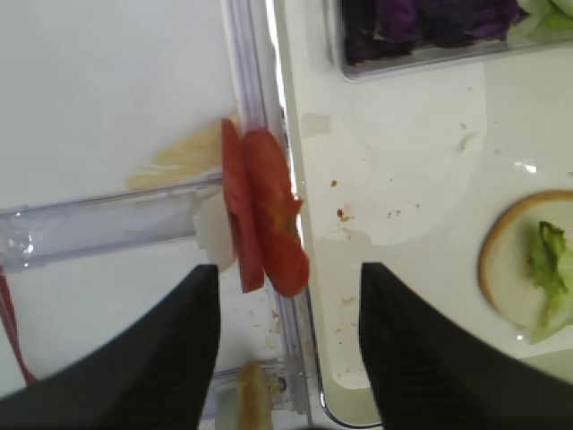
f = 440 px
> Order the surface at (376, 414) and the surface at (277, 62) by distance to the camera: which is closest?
surface at (277, 62)
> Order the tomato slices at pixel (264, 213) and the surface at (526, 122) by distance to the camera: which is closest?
tomato slices at pixel (264, 213)
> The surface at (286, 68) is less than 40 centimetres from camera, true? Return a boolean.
true
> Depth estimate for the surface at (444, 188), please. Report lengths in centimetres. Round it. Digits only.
27
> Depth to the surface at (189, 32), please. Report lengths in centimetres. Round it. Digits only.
24
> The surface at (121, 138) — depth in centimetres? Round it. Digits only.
25
